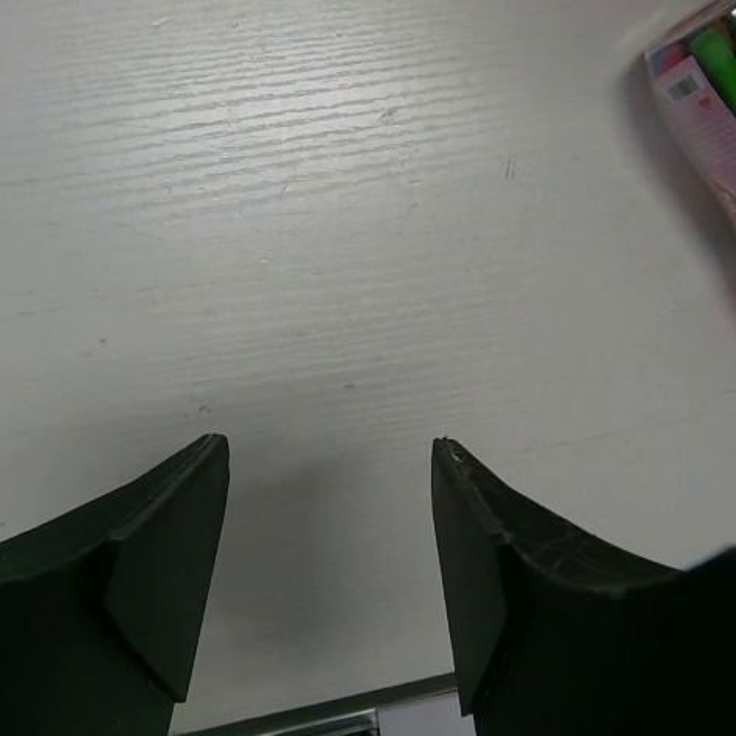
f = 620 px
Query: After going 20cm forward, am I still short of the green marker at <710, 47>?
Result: no
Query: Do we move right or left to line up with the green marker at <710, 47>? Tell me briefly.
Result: With respect to the fingers, the green marker at <710, 47> is located on the right.
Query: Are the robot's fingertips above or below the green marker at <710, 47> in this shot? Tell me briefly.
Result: The robot's fingertips appear below the green marker at <710, 47> in the shot.
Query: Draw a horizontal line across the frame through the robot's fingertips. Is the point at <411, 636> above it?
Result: No.
